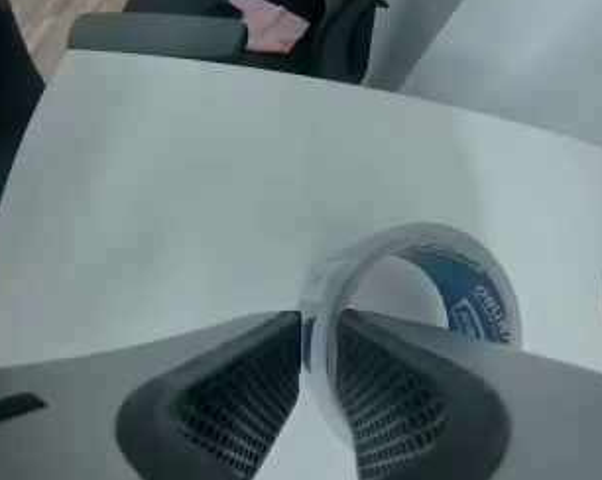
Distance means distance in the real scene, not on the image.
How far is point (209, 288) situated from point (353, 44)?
488 millimetres

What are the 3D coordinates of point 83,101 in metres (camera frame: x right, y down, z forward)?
(-0.142, -0.080, 0.154)

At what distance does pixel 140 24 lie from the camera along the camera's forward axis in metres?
0.288

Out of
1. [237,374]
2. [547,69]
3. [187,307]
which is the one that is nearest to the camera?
[237,374]

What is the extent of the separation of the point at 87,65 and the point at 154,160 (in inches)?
3.72

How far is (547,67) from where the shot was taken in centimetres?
35.2

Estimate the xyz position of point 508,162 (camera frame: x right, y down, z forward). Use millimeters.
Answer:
(153, -50, 183)

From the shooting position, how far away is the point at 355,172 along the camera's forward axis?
0.555 feet

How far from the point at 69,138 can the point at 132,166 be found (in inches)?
1.93

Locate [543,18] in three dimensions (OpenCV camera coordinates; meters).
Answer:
(0.390, -0.328, 0.293)

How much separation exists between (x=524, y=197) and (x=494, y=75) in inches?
17.28

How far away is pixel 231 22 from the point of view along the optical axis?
0.999 ft

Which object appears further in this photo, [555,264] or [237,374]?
[555,264]

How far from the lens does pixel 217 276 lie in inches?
5.98

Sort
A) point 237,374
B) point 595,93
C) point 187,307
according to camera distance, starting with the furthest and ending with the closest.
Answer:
point 595,93, point 187,307, point 237,374

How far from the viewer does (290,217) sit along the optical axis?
6.33 inches

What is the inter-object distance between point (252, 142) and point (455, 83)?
0.530m

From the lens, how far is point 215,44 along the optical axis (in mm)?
298

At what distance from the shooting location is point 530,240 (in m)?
0.175

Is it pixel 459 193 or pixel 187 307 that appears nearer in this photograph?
pixel 187 307

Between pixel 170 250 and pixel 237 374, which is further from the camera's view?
pixel 170 250

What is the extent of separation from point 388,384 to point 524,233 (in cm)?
16.1

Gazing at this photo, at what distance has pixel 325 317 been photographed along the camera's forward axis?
11.0 centimetres
